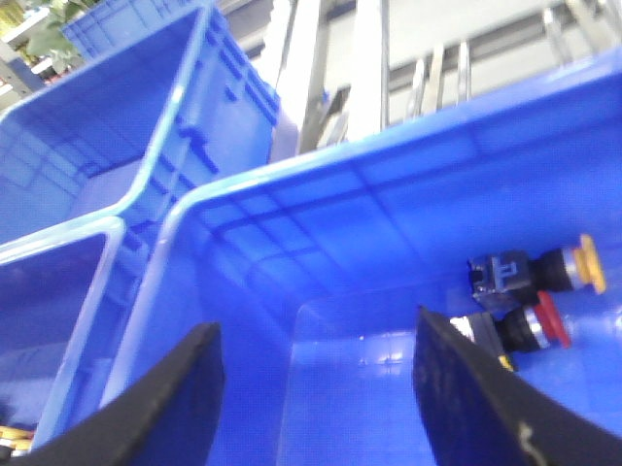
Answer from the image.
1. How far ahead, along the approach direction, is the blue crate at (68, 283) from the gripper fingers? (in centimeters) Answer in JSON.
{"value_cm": 31.4}
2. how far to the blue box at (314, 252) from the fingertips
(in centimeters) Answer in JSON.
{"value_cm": 25.9}
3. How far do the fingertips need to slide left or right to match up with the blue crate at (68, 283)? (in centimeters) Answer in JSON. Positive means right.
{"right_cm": -23.6}
